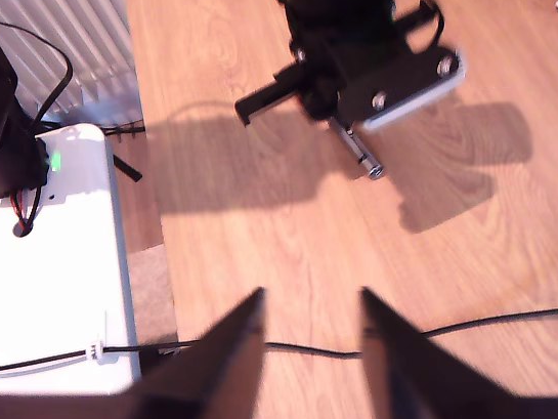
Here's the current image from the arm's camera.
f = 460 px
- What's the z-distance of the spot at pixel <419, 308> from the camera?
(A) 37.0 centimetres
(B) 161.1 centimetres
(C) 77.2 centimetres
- (A) 37.0 centimetres
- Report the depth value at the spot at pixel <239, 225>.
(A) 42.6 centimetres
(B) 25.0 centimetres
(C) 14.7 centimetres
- (A) 42.6 centimetres
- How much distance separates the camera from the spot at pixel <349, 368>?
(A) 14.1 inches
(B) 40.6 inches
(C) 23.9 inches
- (A) 14.1 inches
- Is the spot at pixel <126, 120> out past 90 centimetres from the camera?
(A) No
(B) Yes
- (B) Yes
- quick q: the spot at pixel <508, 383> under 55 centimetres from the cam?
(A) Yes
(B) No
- (A) Yes
